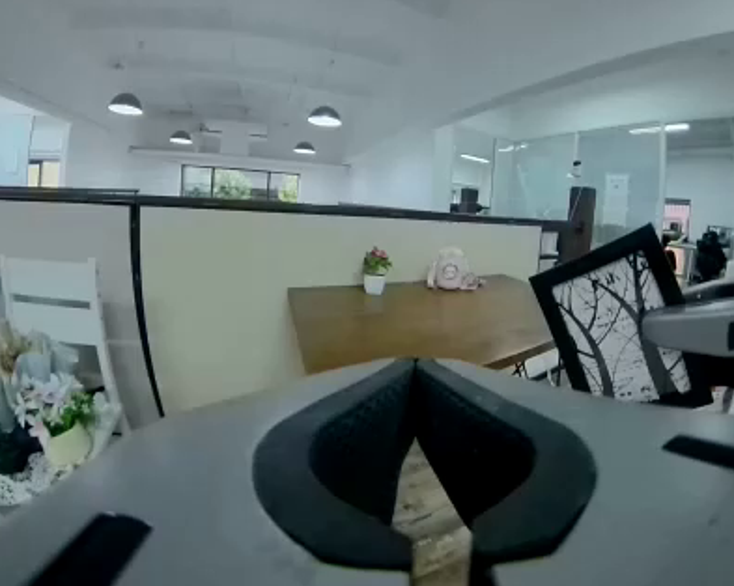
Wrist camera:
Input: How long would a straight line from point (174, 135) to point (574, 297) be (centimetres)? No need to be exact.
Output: 684 cm
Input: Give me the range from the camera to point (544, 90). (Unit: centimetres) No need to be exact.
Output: 180 cm
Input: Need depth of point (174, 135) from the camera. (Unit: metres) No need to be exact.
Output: 4.68 m
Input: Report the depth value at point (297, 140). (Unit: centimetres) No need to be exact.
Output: 536 cm
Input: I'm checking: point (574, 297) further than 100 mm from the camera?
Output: Yes
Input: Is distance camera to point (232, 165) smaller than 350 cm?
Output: No
